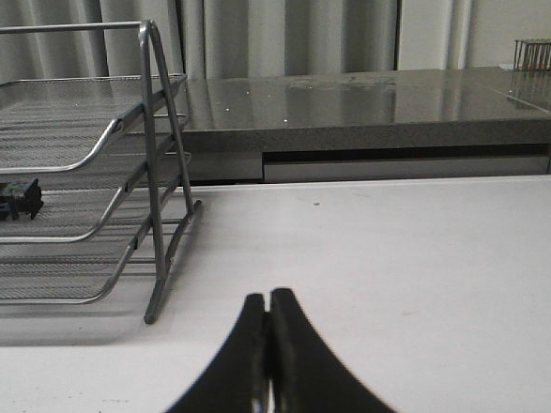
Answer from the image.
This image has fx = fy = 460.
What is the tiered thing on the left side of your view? A metal wire rack
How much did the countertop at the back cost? Can't tell from a photo
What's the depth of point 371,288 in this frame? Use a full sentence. Point 371,288 is at a depth of 47.7 cm.
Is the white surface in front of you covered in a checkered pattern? No, the white surface is plain, with no checkered pattern.
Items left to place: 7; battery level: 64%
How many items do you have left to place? I have 7 items left to place.
